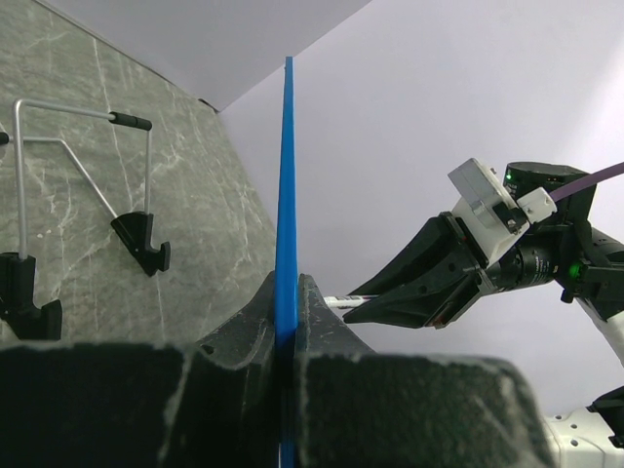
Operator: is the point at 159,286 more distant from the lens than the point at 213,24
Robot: Nope.
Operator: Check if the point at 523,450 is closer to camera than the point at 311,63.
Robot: Yep.
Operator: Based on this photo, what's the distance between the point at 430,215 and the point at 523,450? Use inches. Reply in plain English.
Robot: The point at 430,215 and the point at 523,450 sit about 30.3 in from each other.
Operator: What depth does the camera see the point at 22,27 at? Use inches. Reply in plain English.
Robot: The point at 22,27 lies at roughly 17.3 in from the camera.
